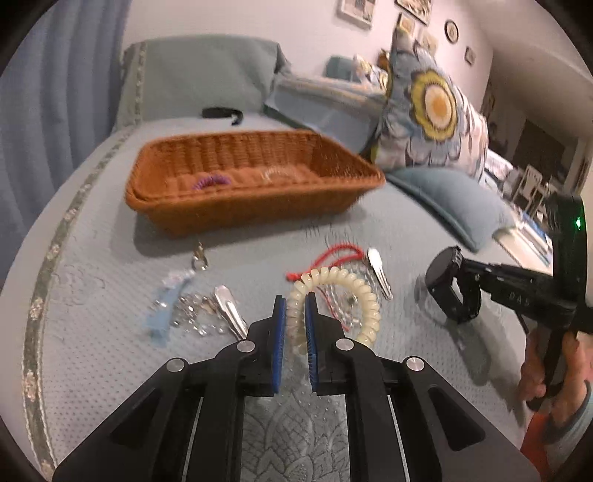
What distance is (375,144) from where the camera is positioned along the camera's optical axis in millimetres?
467

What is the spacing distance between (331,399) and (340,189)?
0.610 feet

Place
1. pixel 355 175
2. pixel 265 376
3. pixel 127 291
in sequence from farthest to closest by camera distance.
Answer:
pixel 355 175 > pixel 127 291 > pixel 265 376

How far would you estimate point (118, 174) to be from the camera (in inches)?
12.00

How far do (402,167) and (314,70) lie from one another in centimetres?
114.7

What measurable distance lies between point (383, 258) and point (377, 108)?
463 mm

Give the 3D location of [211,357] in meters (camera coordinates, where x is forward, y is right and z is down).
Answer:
(0.131, -0.057, 0.074)

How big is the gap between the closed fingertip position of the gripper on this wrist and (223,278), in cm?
8.2

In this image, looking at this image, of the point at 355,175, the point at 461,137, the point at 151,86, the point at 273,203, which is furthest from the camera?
the point at 151,86

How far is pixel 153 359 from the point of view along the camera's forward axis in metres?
0.118

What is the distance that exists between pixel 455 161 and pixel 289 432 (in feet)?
2.190

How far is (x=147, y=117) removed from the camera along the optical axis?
0.739 metres

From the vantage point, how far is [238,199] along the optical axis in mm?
178

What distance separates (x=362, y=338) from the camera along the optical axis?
114 millimetres

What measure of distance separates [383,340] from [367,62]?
146.0 cm

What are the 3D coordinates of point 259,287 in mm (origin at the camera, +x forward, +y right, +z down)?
(184, -30, 35)

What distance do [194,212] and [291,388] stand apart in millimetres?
157

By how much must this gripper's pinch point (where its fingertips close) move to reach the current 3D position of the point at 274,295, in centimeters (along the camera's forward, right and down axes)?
(5.0, -1.8, 0.5)

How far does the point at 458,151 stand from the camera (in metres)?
0.463

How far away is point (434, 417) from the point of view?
3.9 centimetres

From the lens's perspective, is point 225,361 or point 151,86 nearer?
point 225,361

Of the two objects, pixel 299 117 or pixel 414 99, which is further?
pixel 299 117

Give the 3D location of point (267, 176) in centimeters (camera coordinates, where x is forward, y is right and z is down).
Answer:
(32.0, -4.2, -10.1)

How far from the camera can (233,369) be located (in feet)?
0.208

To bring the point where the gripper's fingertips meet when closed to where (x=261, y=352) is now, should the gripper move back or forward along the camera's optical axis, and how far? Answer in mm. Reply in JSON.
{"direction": "back", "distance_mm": 56}

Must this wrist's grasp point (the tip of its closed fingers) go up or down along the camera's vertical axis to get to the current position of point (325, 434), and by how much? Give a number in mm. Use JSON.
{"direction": "down", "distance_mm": 82}
